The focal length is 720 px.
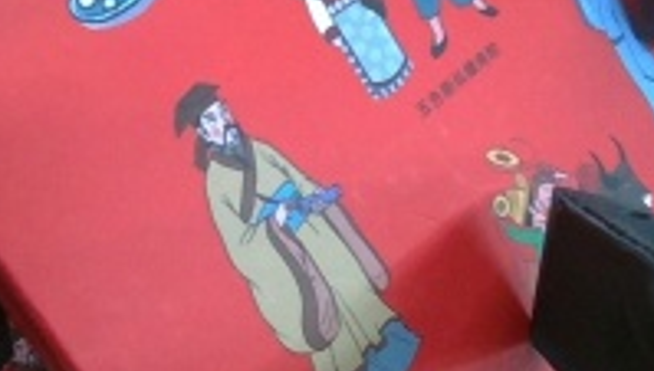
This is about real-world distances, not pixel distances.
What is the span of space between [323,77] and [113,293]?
0.039 meters

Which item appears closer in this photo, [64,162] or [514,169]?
[64,162]

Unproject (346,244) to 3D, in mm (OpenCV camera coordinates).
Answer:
(2, 7, 89)

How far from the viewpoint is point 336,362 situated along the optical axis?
85 millimetres

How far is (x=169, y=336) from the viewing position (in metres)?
0.073

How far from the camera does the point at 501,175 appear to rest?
107mm

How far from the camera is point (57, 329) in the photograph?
0.066 meters

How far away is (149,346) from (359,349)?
0.027m

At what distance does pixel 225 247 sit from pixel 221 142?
12mm

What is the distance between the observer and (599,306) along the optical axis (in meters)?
0.090

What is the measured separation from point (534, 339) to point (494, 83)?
0.037m

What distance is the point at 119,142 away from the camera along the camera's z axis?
2.88 inches

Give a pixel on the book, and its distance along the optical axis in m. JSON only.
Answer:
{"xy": [156, 93], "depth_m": 0.077}

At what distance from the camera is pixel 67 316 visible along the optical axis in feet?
0.220

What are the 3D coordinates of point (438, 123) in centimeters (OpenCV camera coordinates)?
(1.5, -0.9, 10.2)

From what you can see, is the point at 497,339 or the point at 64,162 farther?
the point at 497,339

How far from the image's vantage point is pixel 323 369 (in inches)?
3.32
